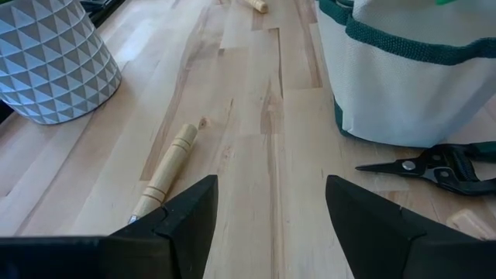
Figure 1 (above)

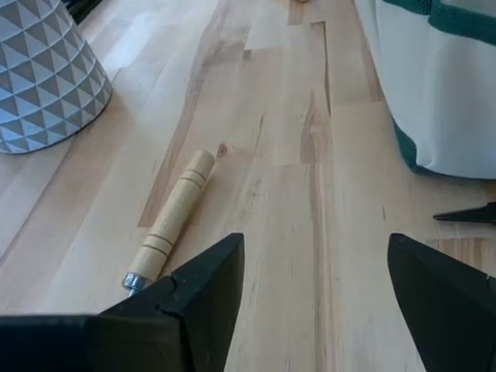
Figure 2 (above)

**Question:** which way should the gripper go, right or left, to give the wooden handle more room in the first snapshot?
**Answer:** Right

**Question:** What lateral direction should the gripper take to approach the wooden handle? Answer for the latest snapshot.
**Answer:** Left

